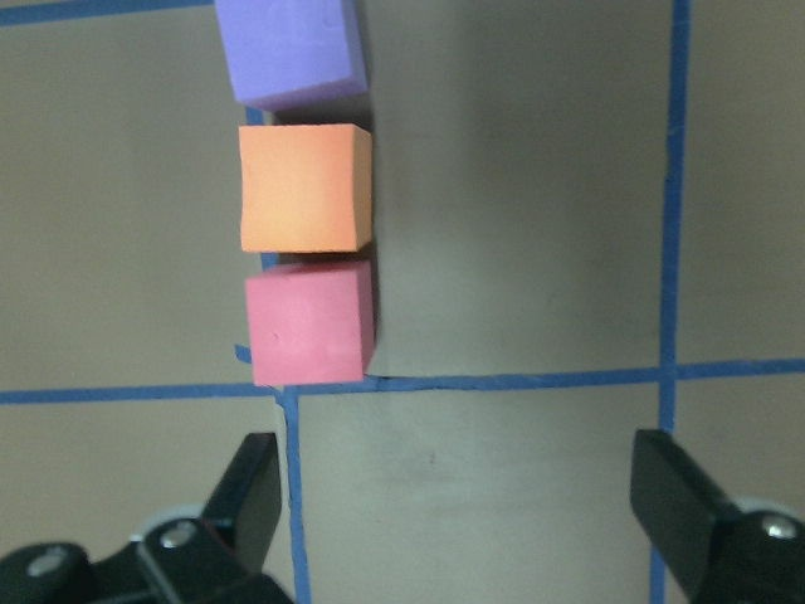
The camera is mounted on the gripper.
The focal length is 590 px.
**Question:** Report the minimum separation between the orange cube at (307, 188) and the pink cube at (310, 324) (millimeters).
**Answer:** 10

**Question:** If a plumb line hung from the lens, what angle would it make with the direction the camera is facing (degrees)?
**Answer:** 13

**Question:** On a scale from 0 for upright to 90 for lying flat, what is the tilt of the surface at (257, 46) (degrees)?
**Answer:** 90

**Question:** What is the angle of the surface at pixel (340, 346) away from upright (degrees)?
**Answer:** 86

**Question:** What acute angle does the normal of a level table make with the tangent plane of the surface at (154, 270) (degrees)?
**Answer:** 90

